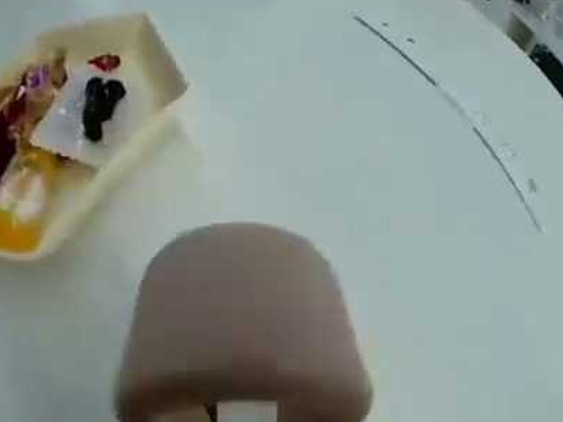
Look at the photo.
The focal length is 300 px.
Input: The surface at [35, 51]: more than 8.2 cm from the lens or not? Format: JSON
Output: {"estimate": true}
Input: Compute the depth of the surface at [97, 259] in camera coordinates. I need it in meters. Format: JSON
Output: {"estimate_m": 0.132}
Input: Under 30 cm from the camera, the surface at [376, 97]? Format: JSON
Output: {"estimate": true}
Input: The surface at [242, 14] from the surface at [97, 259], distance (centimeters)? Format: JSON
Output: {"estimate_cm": 26.0}
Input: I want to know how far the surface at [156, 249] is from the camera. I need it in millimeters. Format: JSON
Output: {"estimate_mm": 141}
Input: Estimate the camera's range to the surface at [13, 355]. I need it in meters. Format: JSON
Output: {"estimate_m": 0.098}
